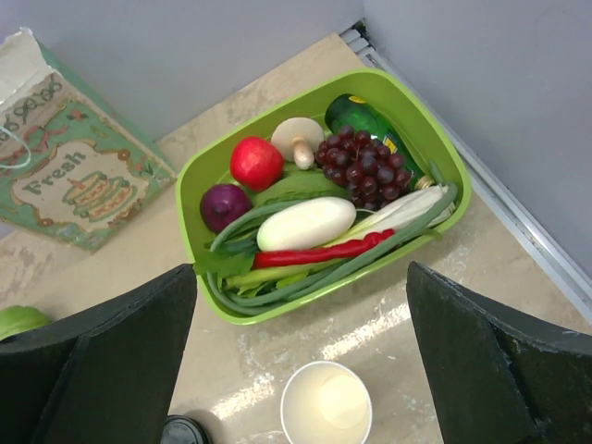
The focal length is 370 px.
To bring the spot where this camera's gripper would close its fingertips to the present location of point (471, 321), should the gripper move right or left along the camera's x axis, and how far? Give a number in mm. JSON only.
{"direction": "right", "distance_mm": 44}

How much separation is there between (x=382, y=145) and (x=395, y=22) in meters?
0.26

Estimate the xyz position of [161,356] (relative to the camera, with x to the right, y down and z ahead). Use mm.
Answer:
(-44, 40, 112)

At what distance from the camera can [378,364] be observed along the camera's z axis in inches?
17.49

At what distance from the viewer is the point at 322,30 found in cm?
65.5

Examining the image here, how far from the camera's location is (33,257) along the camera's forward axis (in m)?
0.66

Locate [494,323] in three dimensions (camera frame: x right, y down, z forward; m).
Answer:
(0.044, 0.022, 0.084)

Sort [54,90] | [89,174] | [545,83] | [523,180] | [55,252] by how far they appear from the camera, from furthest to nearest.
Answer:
[55,252] > [89,174] > [523,180] > [54,90] > [545,83]

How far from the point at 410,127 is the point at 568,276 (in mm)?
269

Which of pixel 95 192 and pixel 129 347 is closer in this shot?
pixel 129 347

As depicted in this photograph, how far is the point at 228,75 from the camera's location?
2.116 ft

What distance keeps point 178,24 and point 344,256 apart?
427 millimetres

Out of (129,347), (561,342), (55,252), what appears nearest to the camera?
(561,342)

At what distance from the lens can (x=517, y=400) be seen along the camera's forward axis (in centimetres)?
7.2

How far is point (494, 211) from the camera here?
1.574 feet

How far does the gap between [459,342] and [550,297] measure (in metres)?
0.41

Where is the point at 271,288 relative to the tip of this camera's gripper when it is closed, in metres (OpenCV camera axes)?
(-0.041, 0.062, 0.331)

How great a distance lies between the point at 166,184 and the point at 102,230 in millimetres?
129

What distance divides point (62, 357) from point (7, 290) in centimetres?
76.7

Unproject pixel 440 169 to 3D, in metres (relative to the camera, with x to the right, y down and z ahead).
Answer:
(0.173, -0.073, 0.457)

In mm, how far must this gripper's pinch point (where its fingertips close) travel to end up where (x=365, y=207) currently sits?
321

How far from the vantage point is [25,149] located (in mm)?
431

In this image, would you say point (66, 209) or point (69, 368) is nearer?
point (69, 368)

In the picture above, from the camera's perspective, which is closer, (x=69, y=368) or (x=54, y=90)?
(x=69, y=368)

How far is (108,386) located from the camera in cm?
8.3

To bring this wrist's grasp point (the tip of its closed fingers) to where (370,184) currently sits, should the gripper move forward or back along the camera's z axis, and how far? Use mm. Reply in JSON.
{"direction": "forward", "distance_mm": 276}

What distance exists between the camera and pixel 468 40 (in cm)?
43.1
